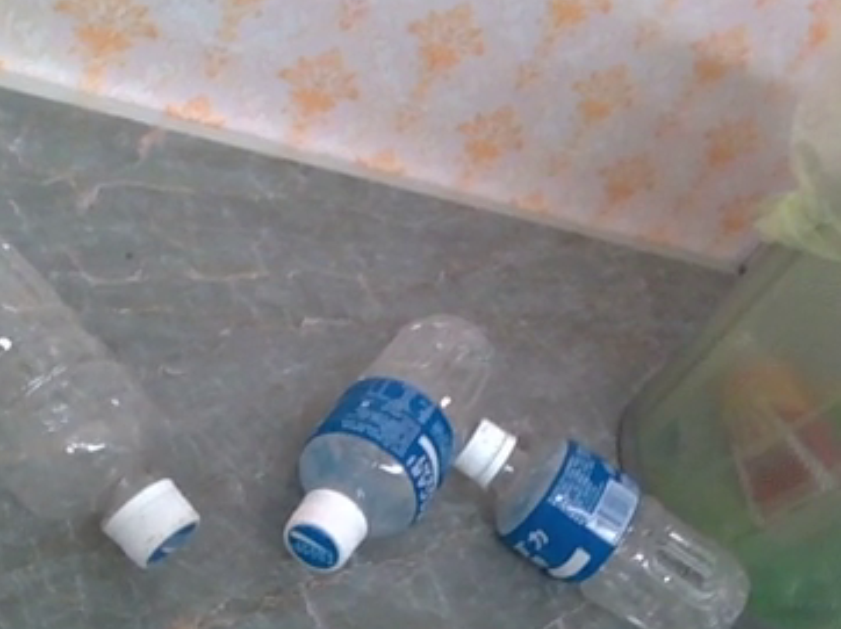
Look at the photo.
<question>Going from the white-capped bottle at pixel column 59, row 418 to the blue-capped bottle at pixel column 375, row 460, what are the camera-frame left/right, up/down and forward/back distances?</question>
<answer>right: 11.4 cm / down: 2.2 cm / forward: 5.9 cm</answer>
<question>Would the robot find the blue-capped bottle at pixel column 375, row 460 narrow enough for its fingers, which open to 4 cm? Write 1 for yes and 0 for no.</question>
<answer>0</answer>
